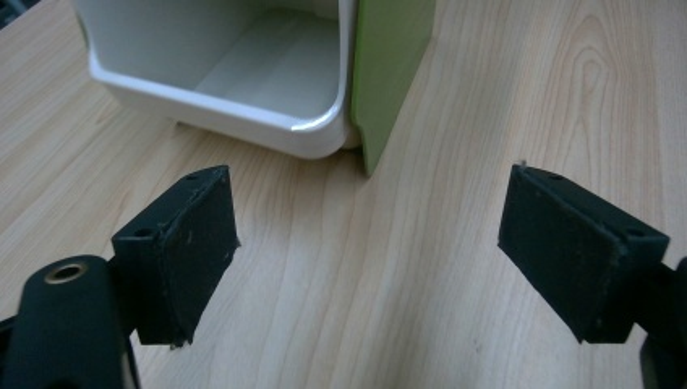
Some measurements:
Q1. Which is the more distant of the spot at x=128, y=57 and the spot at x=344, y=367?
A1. the spot at x=128, y=57

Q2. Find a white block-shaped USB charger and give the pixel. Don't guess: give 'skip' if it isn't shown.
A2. skip

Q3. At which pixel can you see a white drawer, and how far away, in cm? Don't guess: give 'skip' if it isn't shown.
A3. x=243, y=73, 25.2 cm

